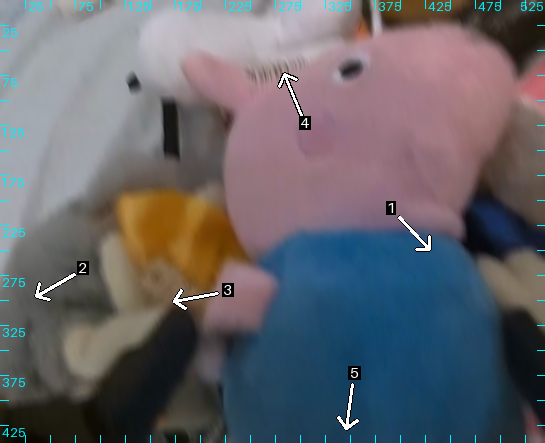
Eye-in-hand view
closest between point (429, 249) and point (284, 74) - Point (429, 249).
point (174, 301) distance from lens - 5.0 in.
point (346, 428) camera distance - 3.0 in.
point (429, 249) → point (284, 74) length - 3.1 in.
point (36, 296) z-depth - 5.2 in.
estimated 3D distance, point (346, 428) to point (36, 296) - 4.9 in.
